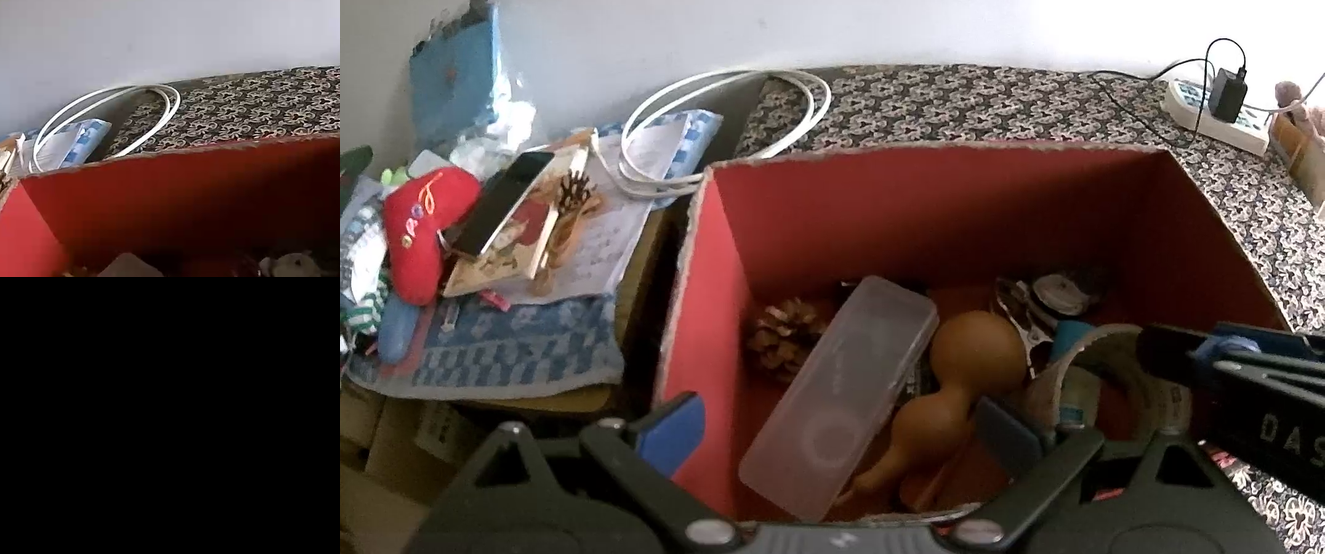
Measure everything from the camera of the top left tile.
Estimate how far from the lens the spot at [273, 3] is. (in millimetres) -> 568 millimeters
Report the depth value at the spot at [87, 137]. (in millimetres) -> 637 millimeters
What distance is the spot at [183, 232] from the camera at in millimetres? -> 315 millimeters
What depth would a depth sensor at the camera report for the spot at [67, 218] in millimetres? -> 331 millimeters
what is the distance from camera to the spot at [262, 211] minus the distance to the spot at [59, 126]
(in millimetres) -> -398 millimeters
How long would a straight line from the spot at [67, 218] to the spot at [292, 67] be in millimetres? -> 442 millimeters
